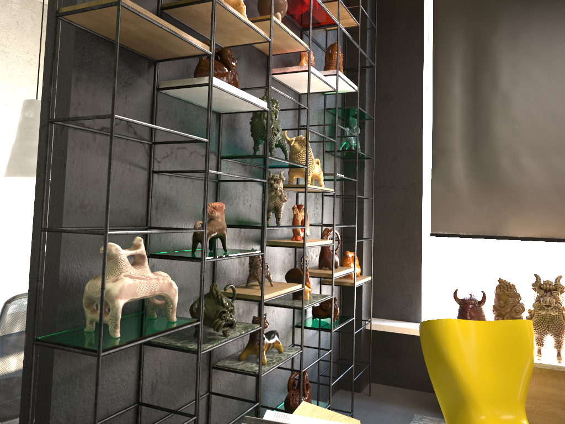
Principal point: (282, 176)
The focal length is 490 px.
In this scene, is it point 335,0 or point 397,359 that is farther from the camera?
point 397,359

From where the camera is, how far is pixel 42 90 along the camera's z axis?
1.58 m

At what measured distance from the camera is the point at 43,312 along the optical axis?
5.15 ft

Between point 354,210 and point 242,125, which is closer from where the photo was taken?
point 242,125

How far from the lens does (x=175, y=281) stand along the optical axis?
210cm

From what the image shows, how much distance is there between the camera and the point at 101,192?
67.6 inches

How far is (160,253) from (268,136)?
0.74 m

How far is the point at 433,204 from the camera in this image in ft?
13.8

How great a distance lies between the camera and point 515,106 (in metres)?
3.97

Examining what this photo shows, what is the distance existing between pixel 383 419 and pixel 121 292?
2.74 m

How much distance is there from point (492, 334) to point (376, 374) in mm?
1727

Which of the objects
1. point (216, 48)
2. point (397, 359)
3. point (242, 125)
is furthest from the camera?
point (397, 359)

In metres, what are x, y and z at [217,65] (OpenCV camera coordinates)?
(-0.27, -0.46, 2.04)

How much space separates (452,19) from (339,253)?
2.26m

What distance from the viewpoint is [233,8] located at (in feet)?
7.36

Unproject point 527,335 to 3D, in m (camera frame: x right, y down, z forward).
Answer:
(1.39, 0.90, 2.77)

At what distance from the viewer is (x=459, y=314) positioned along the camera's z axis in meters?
3.45

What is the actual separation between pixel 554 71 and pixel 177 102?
321cm

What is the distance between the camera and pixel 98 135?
1706mm

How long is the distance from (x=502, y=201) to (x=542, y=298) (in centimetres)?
95

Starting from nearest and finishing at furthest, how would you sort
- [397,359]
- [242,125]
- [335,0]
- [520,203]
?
[242,125]
[335,0]
[520,203]
[397,359]

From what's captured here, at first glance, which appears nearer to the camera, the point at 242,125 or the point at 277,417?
the point at 277,417

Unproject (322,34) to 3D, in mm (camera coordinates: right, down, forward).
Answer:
(309, -1097, 3769)
